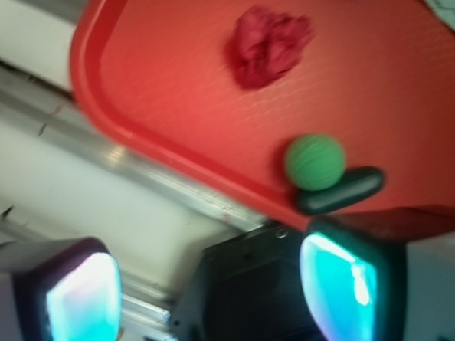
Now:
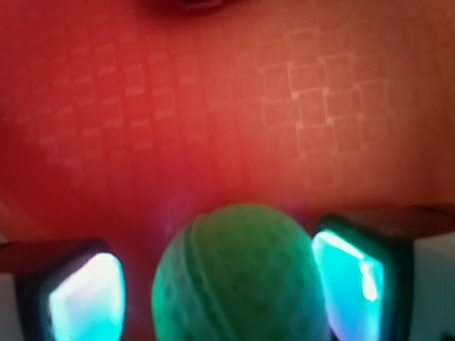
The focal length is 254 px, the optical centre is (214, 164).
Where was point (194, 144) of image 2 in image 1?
[266, 136]
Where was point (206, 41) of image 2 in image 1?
[265, 96]
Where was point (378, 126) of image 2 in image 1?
[328, 117]
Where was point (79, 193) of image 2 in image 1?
[223, 164]
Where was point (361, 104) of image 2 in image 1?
[322, 110]
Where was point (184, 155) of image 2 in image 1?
[263, 140]
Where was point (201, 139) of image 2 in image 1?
[269, 133]
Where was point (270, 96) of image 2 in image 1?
[291, 113]
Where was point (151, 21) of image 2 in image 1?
[242, 90]
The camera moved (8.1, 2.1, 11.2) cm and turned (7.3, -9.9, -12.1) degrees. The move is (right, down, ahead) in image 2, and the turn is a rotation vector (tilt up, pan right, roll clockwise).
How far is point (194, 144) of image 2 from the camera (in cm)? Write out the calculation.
In image 1: (266, 136)
Lens distortion: small
Without the rotation = (266, 136) rotated by (-7.3, 9.9, 12.1) degrees = (315, 185)
Disparity in x = 315 - 194 = 121 px
Pixels from centre = 315 - 214 = 101 px
Depth = (focal length × move right - pixels from centre × move ahead) / disparity = (254 × 8.1 - 101 × 11.2) / 121 = (2057.4 - 1131.2) / 121 = 926.2 / 121 = 7.7 cm
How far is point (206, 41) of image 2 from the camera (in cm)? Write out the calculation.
In image 1: (265, 96)
Lens distortion: small
Without the rotation = (265, 96) rotated by (-7.3, 9.9, 12.1) degrees = (321, 144)
Disparity in x = 321 - 206 = 115 px
Pixels from centre = 321 - 214 = 107 px
Depth = (focal length × move right - pixels from centre × move ahead) / disparity = (254 × 8.1 - 107 × 11.2) / 115 = (2057.4 - 1198.4) / 115 = 859 / 115 = 7.5 cm
